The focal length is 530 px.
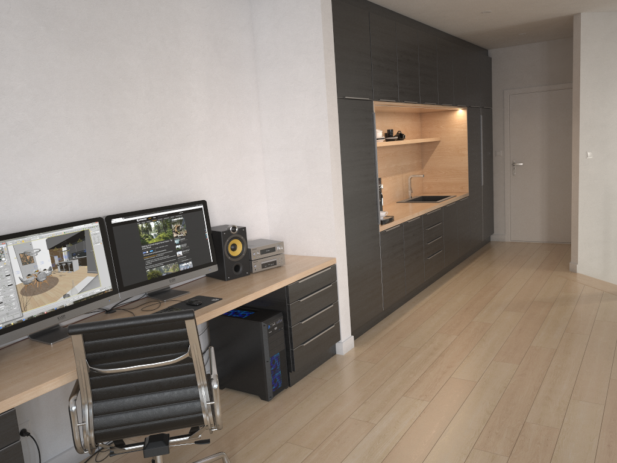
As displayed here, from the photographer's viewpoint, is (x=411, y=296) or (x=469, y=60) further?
(x=469, y=60)

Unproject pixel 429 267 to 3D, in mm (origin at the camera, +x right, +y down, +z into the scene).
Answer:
(1261, 374, 5577)

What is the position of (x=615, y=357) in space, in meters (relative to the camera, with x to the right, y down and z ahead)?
(2.10, 0.86, 3.66)

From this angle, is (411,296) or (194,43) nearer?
(194,43)

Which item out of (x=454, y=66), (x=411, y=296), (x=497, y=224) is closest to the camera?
(x=411, y=296)

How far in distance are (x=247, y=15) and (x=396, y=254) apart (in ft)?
7.79

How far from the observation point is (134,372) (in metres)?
2.14

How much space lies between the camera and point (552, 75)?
23.1 feet

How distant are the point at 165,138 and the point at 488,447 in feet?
8.30

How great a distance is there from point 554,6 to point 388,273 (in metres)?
2.97

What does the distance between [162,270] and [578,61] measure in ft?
15.6

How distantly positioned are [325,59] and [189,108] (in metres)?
1.00

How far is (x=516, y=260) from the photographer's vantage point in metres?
6.56

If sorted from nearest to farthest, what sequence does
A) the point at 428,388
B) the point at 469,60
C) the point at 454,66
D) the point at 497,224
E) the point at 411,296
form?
the point at 428,388, the point at 411,296, the point at 454,66, the point at 469,60, the point at 497,224

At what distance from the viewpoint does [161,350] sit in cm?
212

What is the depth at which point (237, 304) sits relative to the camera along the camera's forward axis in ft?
9.88

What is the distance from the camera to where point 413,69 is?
507 cm

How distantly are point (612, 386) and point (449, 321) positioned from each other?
1501 mm

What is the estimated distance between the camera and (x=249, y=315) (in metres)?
3.43

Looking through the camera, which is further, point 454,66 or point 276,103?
point 454,66

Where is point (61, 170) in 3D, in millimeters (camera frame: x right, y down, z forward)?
(-1263, -309, 2729)

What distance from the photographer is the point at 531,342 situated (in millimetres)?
4016

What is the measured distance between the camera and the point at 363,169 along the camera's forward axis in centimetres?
425
